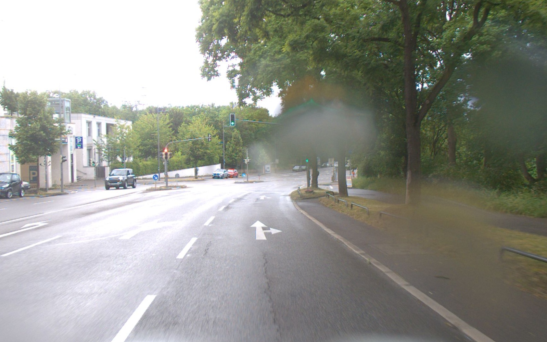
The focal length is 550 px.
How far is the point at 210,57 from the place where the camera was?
93.6 ft

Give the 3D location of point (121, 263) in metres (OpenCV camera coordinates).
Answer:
(-2.60, 1.50, 9.37)

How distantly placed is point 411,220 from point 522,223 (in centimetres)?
387

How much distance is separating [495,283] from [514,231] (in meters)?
5.53

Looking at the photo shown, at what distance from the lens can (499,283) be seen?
24.7 ft

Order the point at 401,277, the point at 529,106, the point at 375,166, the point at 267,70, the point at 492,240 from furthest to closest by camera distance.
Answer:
1. the point at 375,166
2. the point at 529,106
3. the point at 267,70
4. the point at 492,240
5. the point at 401,277

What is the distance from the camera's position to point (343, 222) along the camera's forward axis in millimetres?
17105

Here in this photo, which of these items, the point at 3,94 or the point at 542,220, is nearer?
the point at 542,220

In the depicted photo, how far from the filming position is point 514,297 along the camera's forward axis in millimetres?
6752

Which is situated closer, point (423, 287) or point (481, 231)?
point (423, 287)

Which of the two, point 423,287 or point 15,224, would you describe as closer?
point 423,287

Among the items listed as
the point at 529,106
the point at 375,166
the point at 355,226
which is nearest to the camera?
the point at 355,226

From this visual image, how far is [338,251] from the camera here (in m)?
11.0

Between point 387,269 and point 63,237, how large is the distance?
8.19 metres

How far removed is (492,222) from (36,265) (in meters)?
11.6

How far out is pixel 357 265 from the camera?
922cm

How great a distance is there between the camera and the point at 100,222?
17110 millimetres

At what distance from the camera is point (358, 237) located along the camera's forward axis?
514 inches

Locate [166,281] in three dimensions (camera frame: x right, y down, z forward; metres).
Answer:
(-1.53, 1.50, 7.85)

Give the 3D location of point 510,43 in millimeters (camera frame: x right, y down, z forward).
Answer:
(9787, -4992, 23013)

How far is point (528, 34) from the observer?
53.2 feet

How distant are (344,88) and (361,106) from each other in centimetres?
327

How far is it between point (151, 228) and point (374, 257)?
7565 millimetres
